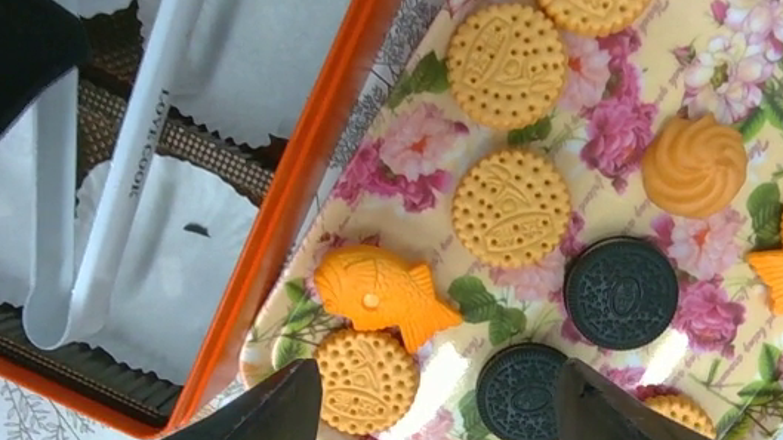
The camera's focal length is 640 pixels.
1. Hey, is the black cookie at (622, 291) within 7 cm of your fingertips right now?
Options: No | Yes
No
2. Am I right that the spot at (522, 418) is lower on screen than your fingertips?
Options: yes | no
yes
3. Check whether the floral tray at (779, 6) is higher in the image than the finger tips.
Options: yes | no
yes
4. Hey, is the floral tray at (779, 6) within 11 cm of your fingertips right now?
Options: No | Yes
No
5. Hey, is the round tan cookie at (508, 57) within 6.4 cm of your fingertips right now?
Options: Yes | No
No
